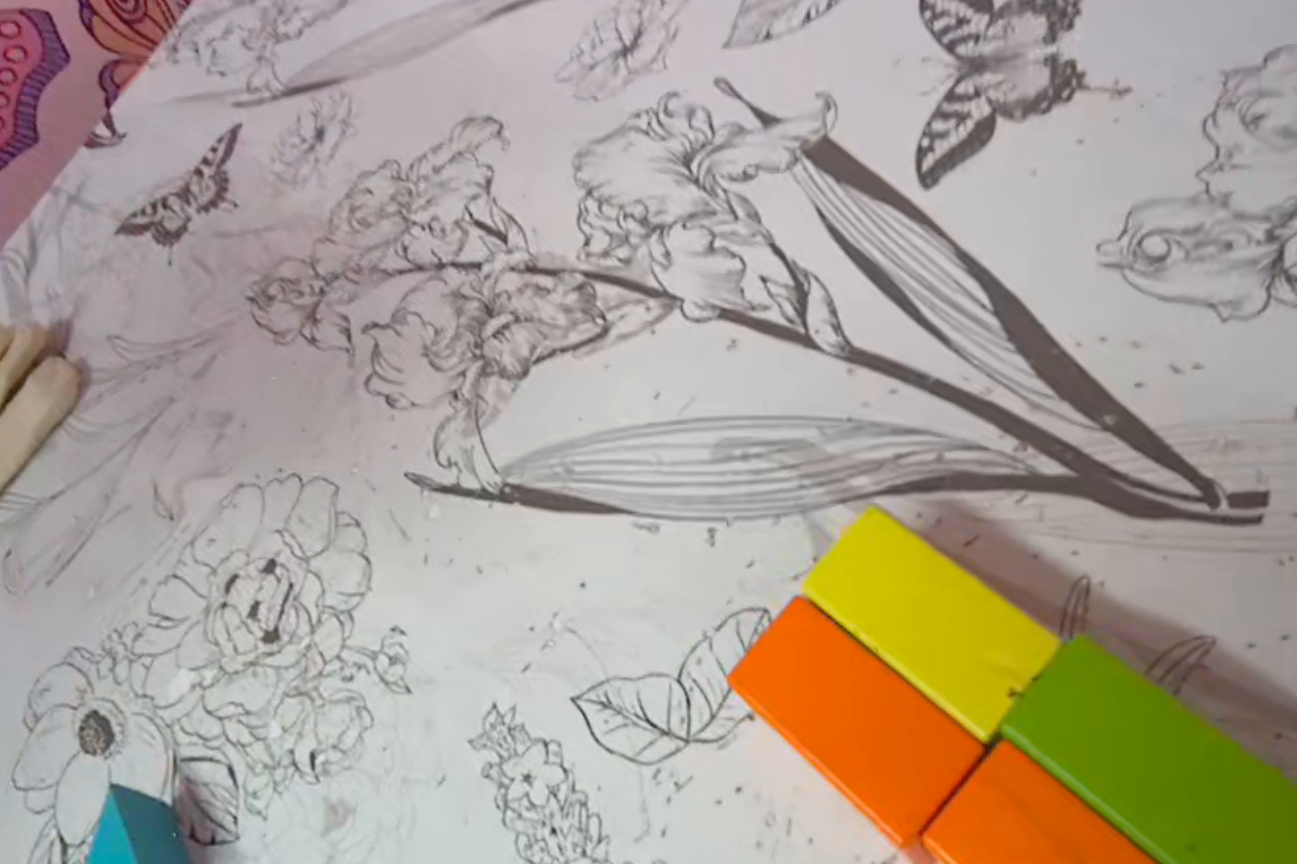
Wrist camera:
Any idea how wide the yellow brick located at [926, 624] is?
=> Roughly 29 mm
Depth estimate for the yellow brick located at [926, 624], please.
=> Roughly 267 mm
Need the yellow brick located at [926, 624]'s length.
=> Roughly 57 mm
